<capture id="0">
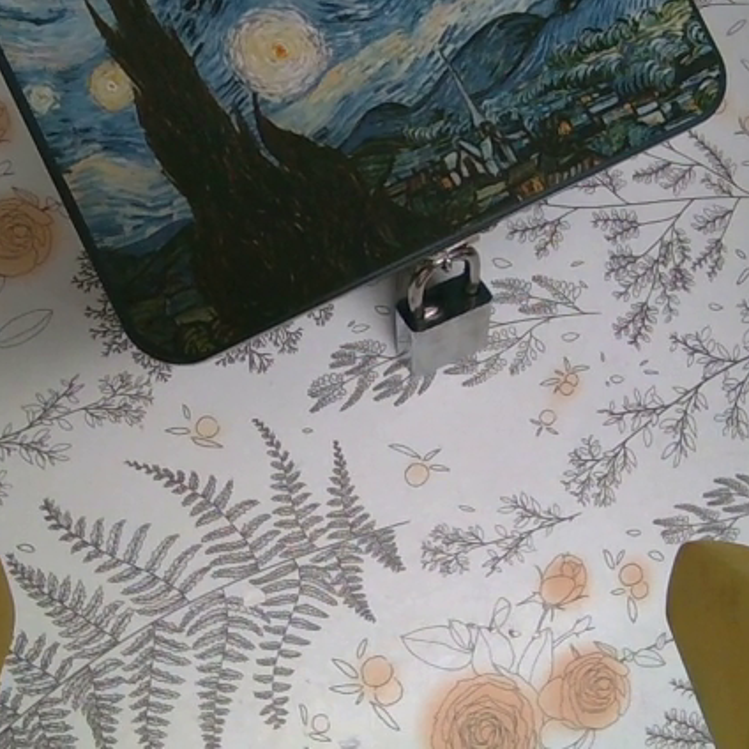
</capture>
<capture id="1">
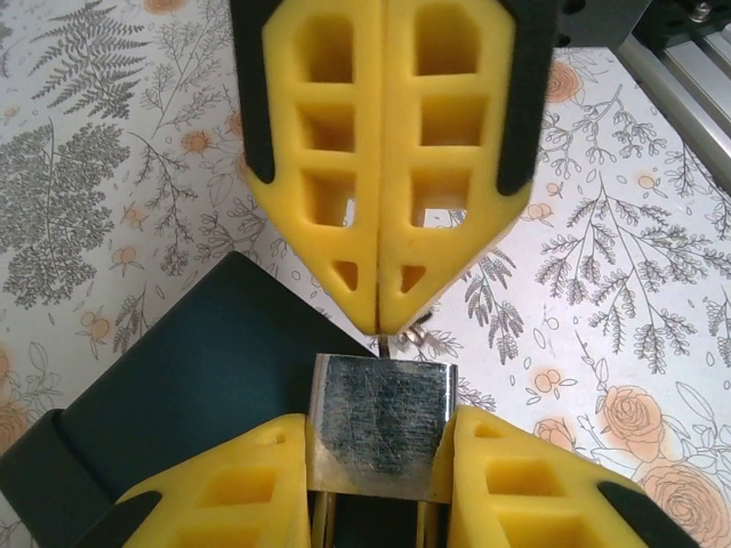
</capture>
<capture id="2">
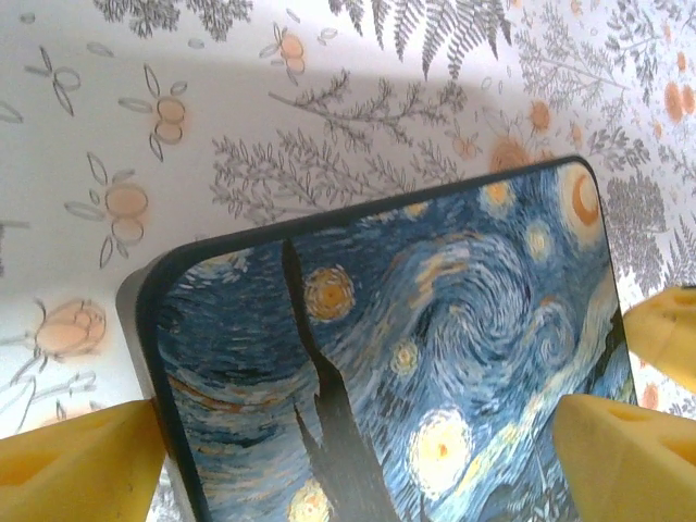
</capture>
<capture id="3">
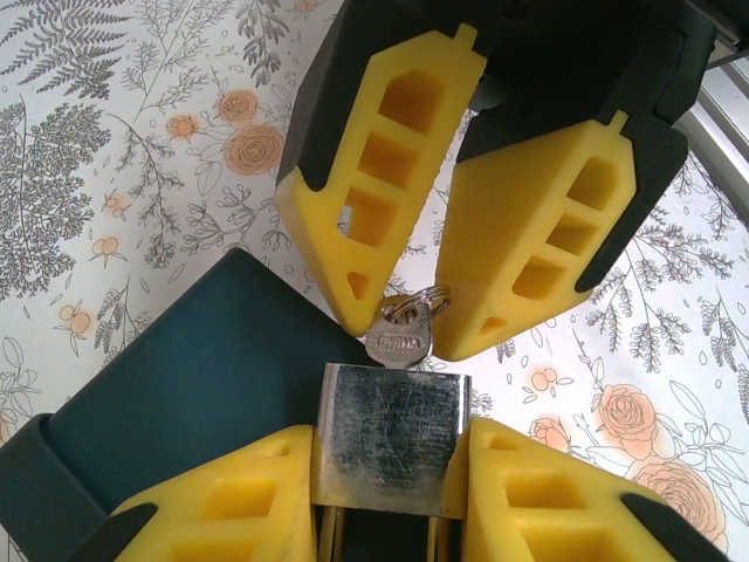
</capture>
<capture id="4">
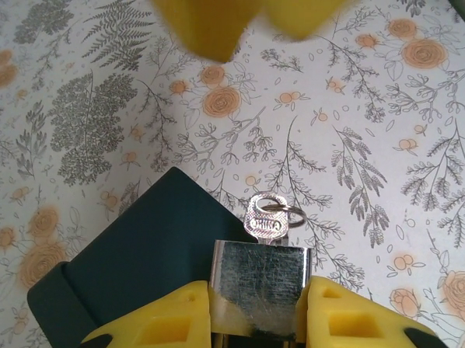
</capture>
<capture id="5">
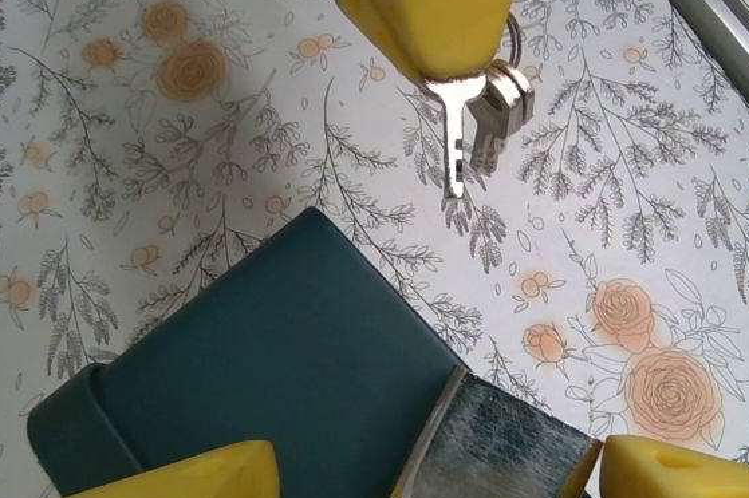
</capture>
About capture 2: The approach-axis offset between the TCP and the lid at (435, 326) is three centimetres.
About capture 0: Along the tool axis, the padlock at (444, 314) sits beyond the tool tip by thirteen centimetres.
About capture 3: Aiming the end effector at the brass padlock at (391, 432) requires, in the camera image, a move up.
